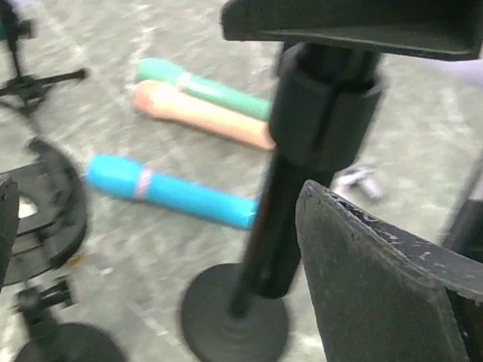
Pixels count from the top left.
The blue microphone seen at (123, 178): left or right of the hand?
Left

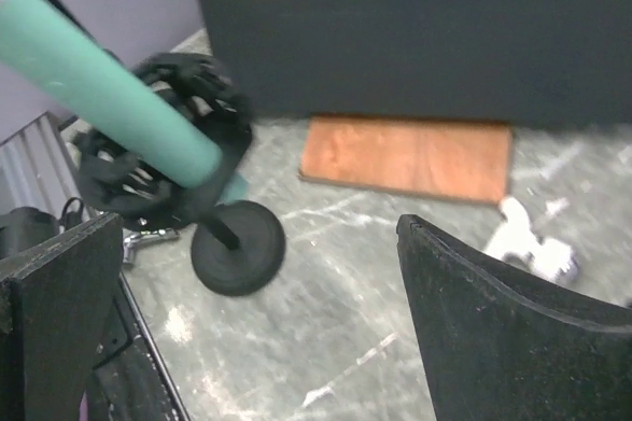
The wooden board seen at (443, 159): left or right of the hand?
Right

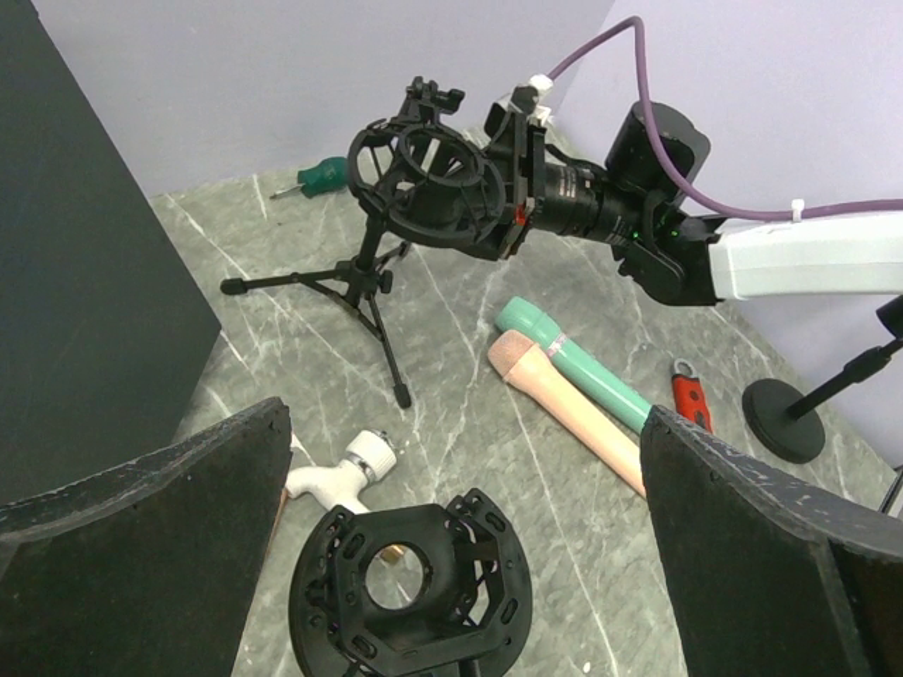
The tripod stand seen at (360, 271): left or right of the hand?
Left

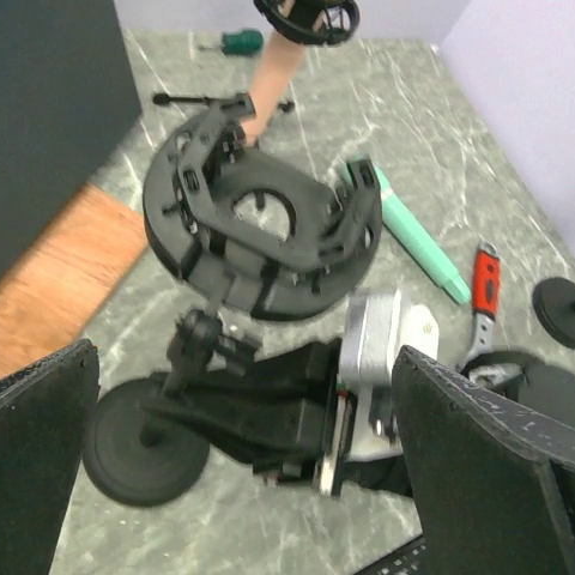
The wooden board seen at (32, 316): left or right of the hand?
Left

